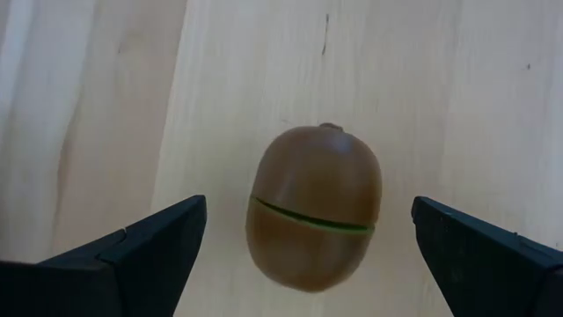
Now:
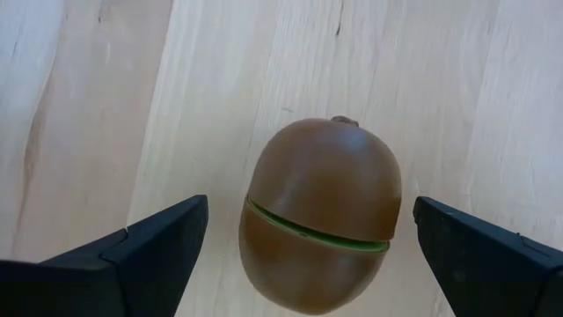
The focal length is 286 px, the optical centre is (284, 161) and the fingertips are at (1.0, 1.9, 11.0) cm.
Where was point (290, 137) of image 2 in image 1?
[285, 143]
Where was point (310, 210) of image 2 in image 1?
[304, 200]
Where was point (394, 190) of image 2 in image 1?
[375, 183]
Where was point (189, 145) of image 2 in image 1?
[200, 153]
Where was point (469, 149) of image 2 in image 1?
[443, 146]
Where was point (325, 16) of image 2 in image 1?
[311, 39]
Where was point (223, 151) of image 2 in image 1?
[229, 157]
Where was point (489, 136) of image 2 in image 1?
[460, 135]
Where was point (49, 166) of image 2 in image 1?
[79, 177]
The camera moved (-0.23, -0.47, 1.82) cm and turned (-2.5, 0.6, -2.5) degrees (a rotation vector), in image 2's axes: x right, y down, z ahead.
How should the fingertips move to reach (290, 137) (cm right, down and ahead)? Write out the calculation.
In image 1: (285, 143)
Lens distortion: small
With the camera's turn undone = (285, 143) rotated by (2.5, -0.6, 2.5) degrees = (283, 130)
Disparity in x = 283 - 290 = -7 px, too small to triangulate
Depth by eye ≈ 9.1 cm
Right of the camera = (x - centre x) × depth / focal length = (290 - 284) × 9.1 / 286 = 0.2 cm
Down from the camera = (y - centre y) × depth / focal length = (137 - 161) × 9.1 / 286 = -0.8 cm
Offset = (right, down, depth) - fingertips = (0.2, -0.8, 9.1) - (1.0, 1.9, 11.0) = (-0.8, -2.7, -1.9) cm
If I closed now, would that point be between the fingertips? no
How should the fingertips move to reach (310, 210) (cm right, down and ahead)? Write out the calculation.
In image 1: (304, 200)
Lens distortion: small
With the camera's turn undone = (304, 200) rotated by (2.5, -0.6, 2.5) degrees = (299, 188)
Disparity in y = 188 - 210 = -22 px
Pixels from centre = 188 - 161 = 27 px
Depth = (focal length × move down - pixels from centre × move ahead) / disparity = (286 × (-0.47) - 27 × 1.82) / (-22) = (-134.42 - 49.14) / (-22) = -183.56 / (-22) = 8.3 cm
Right of the camera = (x - centre x) × depth / focal length = (310 - 284) × 8.3 / 286 = 0.8 cm
Down from the camera = (y - centre y) × depth / focal length = (210 - 161) × 8.3 / 286 = 1.4 cm
Offset = (right, down, depth) - fingertips = (0.8, 1.4, 8.3) - (1.0, 1.9, 11.0) = (-0.2, -0.5, -2.7) cm
If I closed now, would that point be between the fingertips? maybe
